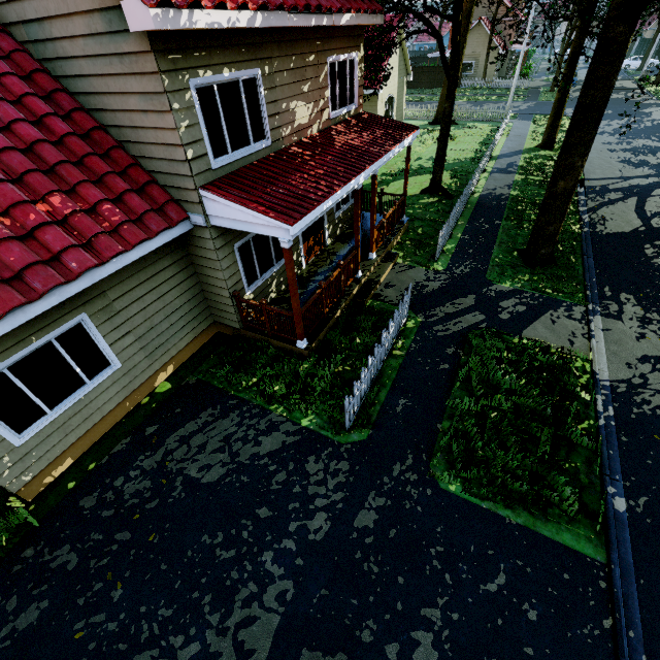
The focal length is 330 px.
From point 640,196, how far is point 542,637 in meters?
18.2

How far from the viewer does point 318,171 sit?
24.2ft

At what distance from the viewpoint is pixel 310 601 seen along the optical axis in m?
4.69

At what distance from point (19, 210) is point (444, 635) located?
851 centimetres

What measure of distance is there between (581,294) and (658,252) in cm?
433

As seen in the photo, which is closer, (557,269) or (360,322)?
(360,322)

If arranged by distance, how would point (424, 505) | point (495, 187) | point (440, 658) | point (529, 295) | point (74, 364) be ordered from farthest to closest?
point (495, 187)
point (529, 295)
point (74, 364)
point (424, 505)
point (440, 658)

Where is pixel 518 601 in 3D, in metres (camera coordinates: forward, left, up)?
(4.61, -2.63, -3.80)

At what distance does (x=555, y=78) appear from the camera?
891 cm

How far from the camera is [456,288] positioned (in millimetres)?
10133

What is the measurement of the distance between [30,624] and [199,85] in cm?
862

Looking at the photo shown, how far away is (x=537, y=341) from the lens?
8.33 m

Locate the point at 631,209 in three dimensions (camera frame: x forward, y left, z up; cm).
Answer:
(1378, -1260, 502)

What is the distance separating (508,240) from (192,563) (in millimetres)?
13210

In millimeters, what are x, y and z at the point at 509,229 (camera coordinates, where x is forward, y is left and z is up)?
(12852, -7008, 3916)

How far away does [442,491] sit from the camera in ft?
18.8

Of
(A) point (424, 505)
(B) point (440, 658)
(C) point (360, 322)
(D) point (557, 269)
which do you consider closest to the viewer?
(B) point (440, 658)

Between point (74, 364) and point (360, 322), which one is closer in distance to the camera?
point (74, 364)

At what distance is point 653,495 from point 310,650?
6035 millimetres

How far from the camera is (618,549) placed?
5.08 metres

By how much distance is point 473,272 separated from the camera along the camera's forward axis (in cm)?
1071

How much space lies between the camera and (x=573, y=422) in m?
6.58

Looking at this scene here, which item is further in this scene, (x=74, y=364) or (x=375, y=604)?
(x=74, y=364)
